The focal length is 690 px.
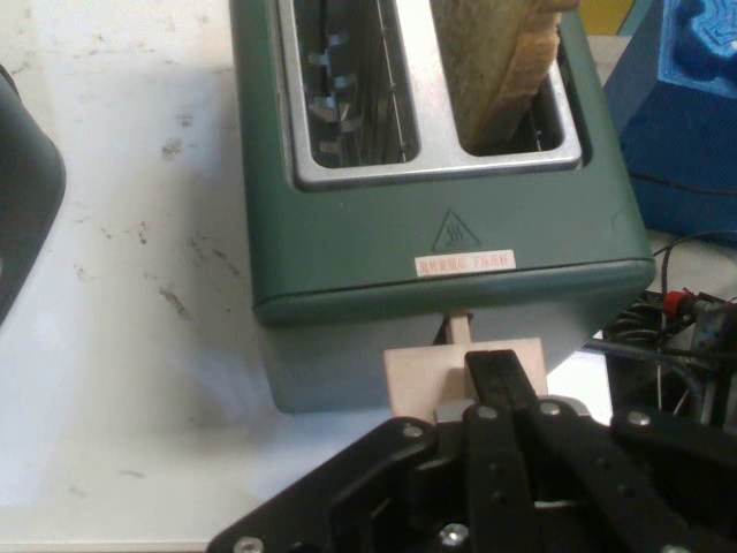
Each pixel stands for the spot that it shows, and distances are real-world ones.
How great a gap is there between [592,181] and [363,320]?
8.5cm

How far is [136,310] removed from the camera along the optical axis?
0.363 meters

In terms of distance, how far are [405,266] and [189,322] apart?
7.45 inches

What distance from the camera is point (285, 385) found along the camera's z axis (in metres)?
0.280

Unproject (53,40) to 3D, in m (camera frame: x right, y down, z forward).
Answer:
(-0.190, -0.141, 0.422)

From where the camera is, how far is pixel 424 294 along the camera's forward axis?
20.7cm

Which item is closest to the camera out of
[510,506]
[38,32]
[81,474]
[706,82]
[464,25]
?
[510,506]

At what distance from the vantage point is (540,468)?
0.432 feet

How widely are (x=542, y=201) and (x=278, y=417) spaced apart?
18.8 centimetres

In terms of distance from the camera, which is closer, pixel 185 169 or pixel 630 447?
pixel 630 447

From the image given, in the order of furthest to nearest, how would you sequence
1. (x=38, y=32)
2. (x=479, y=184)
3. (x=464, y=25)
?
(x=38, y=32) > (x=464, y=25) > (x=479, y=184)

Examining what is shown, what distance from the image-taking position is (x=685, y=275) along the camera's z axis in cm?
99.6

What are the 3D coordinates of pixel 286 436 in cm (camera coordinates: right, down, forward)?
(-4.1, 7.9, 34.3)

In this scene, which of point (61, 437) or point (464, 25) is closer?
point (464, 25)

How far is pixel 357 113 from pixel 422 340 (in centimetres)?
14.2

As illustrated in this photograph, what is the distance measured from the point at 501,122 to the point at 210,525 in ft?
0.731

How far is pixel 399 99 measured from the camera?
245 millimetres

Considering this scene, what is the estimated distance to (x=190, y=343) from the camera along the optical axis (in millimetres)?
358

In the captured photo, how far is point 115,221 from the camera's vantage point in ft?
1.250

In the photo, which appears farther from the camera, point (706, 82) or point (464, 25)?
point (706, 82)

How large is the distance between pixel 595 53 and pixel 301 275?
1090mm

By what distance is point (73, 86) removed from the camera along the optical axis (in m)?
0.411

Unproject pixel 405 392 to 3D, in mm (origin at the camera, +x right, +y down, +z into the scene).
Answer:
(11, 35, 206)
